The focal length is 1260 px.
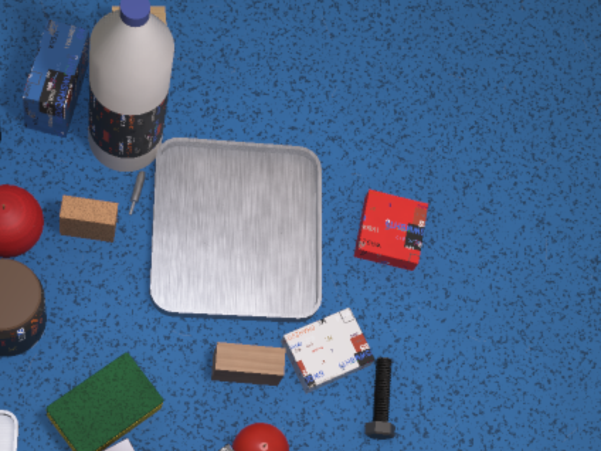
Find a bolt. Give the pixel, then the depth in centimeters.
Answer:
[382,403], 146.1 centimeters

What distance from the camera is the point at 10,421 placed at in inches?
55.36

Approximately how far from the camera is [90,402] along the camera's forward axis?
4.580 feet

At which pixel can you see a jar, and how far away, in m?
(3, 307), 1.355 m

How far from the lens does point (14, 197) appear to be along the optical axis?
1427 mm

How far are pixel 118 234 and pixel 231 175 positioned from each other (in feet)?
0.520

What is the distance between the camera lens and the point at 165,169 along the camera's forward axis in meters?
1.547

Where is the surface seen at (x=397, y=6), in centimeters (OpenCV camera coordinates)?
(13.0, -29.3, 169.0)

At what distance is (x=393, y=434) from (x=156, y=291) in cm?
32.4

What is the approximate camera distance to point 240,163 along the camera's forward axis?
156.6 centimetres

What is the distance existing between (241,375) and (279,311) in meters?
0.106

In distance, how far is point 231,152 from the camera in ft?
5.149

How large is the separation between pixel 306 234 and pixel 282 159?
0.103 m

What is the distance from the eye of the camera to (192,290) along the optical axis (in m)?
1.496

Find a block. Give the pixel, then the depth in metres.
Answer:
(248,363), 1.425 metres

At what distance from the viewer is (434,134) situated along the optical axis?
1.629m

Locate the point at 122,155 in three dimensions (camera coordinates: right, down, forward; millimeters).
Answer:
(-209, -82, 1496)
